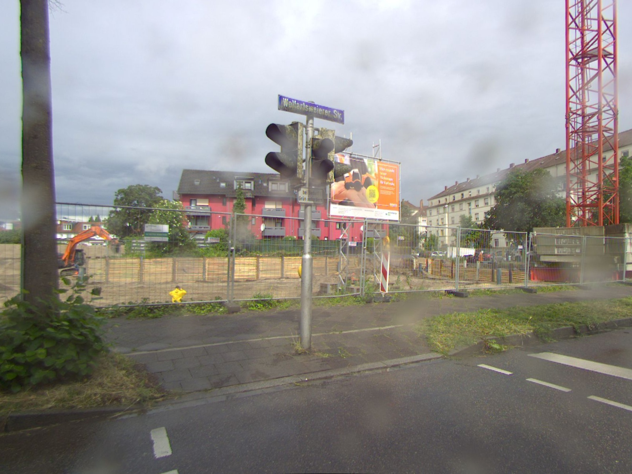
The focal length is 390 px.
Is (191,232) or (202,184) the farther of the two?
(202,184)

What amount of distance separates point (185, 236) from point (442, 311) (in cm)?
3829

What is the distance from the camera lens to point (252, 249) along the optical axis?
46.5 metres

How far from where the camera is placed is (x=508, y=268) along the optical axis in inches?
1555

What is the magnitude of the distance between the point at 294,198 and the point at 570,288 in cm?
1195

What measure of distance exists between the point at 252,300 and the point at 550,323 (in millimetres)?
5958

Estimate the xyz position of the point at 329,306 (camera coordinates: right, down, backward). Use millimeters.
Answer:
(302, 1480, -8615)

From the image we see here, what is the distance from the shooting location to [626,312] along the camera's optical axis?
875 centimetres

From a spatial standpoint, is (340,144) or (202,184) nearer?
(340,144)

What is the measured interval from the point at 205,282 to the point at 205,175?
30.5m

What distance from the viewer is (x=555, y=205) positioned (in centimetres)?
3998

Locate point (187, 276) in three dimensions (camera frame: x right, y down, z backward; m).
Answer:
(-13.48, 3.94, -41.17)

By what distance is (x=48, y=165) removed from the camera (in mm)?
4204

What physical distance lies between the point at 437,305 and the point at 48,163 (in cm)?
767

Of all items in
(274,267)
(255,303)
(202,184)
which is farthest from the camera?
(202,184)

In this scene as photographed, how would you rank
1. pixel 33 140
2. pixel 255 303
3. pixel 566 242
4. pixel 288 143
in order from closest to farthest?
1. pixel 33 140
2. pixel 288 143
3. pixel 255 303
4. pixel 566 242

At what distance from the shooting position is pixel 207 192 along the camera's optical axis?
59.6 metres

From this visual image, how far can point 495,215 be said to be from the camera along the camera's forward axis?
4487 centimetres

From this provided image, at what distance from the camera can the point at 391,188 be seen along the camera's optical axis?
1378 centimetres

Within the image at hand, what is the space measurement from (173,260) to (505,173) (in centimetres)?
3667

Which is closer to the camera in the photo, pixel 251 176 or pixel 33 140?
pixel 33 140

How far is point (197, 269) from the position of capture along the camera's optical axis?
41.7 meters

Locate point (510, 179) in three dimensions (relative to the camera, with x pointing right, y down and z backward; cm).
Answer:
(2088, -597, -4095)
